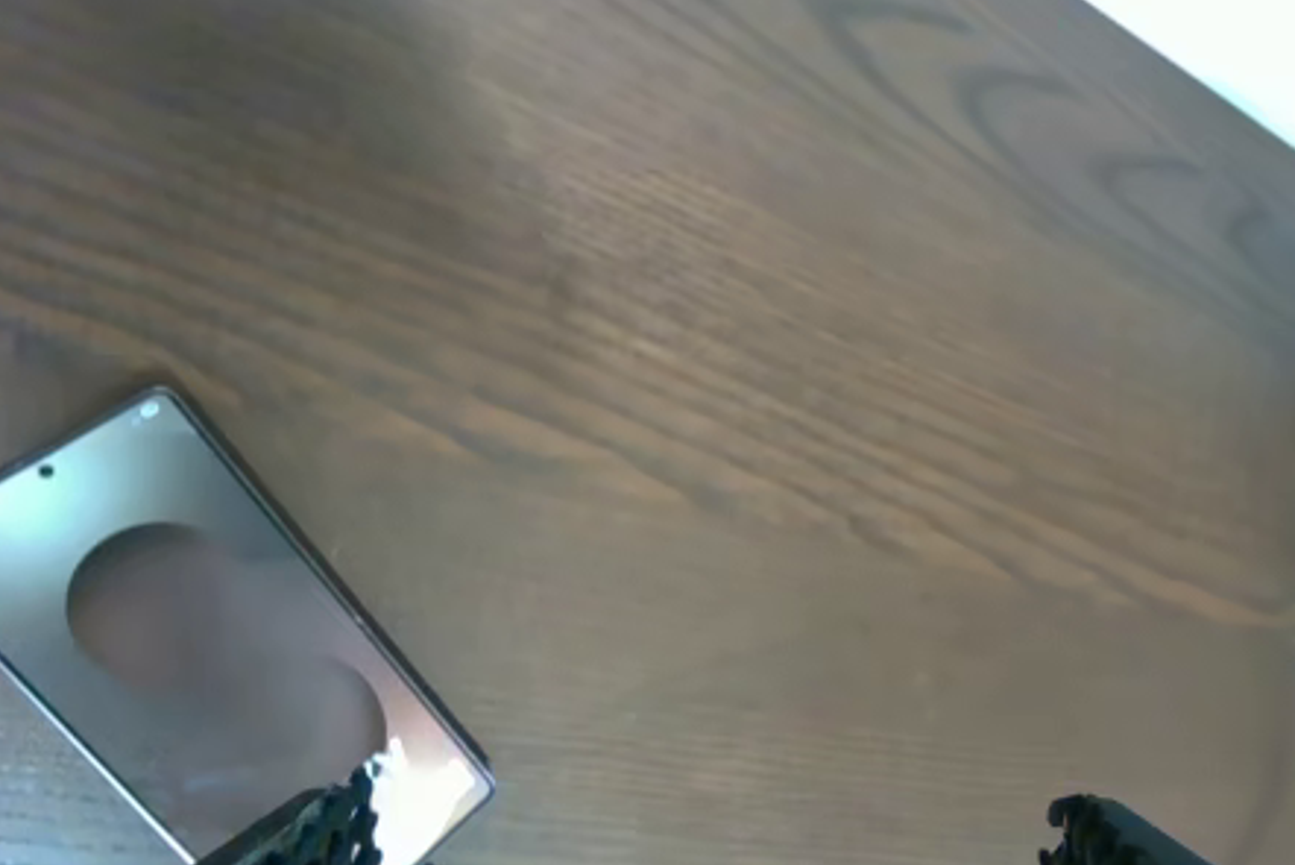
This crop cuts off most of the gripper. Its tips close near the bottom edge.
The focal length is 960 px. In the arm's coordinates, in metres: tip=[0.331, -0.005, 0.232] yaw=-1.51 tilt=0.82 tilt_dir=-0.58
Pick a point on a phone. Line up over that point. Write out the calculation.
Phone: pixel (153, 602)
Spot straight below the gripper: (317, 730)
Gap right in the picture ≈ -0.047 m
Gap up in the picture ≈ 0.037 m
Picture right, in the arm's axes = (cos(yaw), sin(yaw)) = (cos(-1.51), sin(-1.51)) = (0.061, -0.998)
Picture up, in the arm's axes = (-sin(yaw), cos(yaw)) = (0.998, 0.061)
Move = gap right · picture right + gap up · picture up = -0.047 · (0.061, -0.998) + 0.037 · (0.998, 0.061) = (0.034, 0.049) m
New position = tip + move = (0.331, -0.005) + (0.034, 0.049) = (0.365, 0.044) m
Length of the move = √(0.034² + 0.049²) = 0.060 m
Lined up before the move (within 0.02 m)? 0.060 ≥ 0.02, so no
